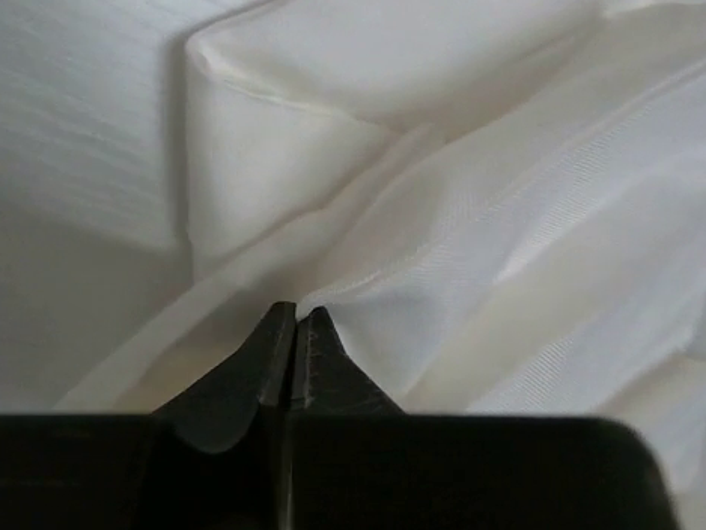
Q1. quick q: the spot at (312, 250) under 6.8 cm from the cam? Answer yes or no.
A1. No

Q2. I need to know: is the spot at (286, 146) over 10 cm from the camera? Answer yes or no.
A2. Yes

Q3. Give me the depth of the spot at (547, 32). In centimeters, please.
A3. 18.8 cm

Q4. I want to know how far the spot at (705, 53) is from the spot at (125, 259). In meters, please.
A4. 0.195 m

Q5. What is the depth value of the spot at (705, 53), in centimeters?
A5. 19.9 cm

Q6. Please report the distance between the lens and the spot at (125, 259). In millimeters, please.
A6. 150 mm

